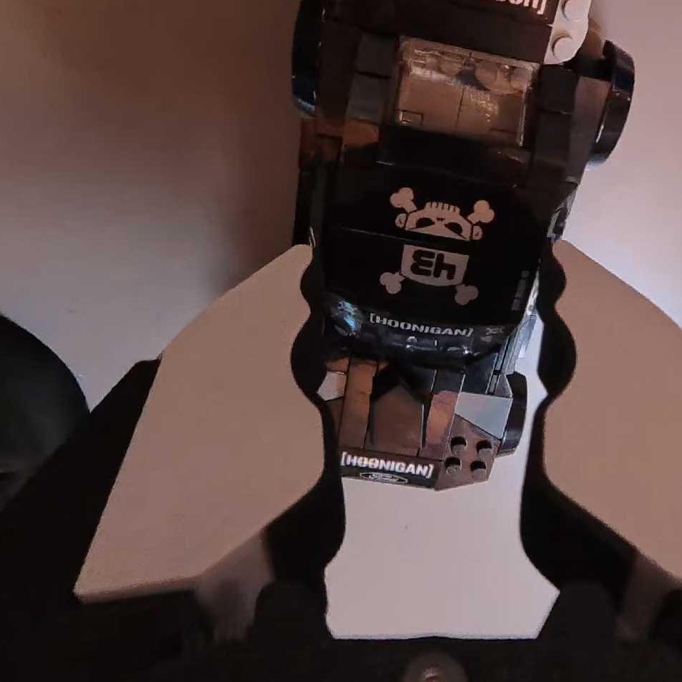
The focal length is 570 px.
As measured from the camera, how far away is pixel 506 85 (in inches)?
4.47

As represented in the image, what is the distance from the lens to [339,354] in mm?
148

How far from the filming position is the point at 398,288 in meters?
0.133

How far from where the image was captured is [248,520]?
73mm

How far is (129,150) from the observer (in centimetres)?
17.0

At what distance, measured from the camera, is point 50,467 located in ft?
0.274

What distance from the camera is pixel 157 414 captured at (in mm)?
89
